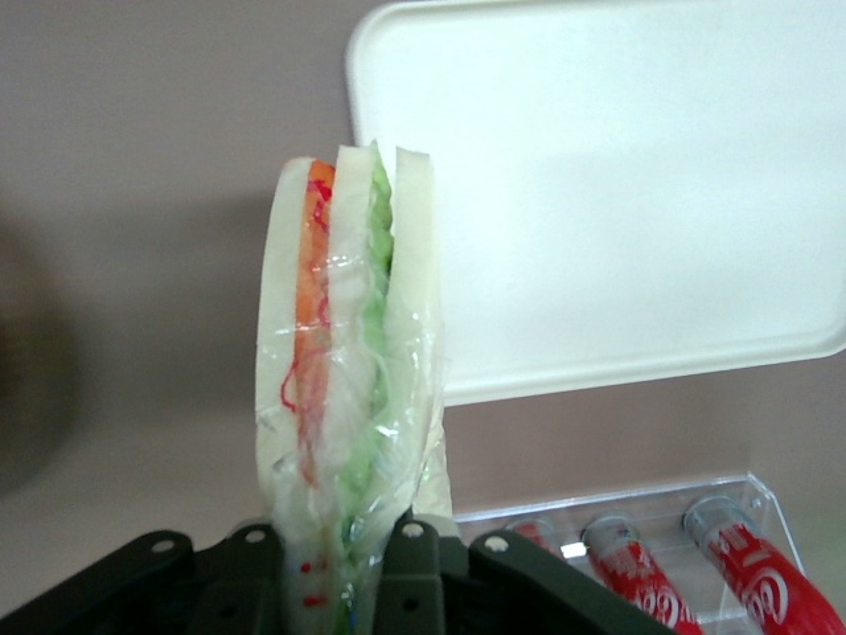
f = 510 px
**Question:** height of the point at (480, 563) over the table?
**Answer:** about 27.7 cm

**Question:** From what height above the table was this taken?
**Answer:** about 35.1 cm

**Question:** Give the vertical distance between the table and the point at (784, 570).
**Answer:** about 9.1 cm

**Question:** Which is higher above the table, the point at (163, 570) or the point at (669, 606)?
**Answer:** the point at (163, 570)

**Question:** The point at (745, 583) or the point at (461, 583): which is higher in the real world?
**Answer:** the point at (461, 583)

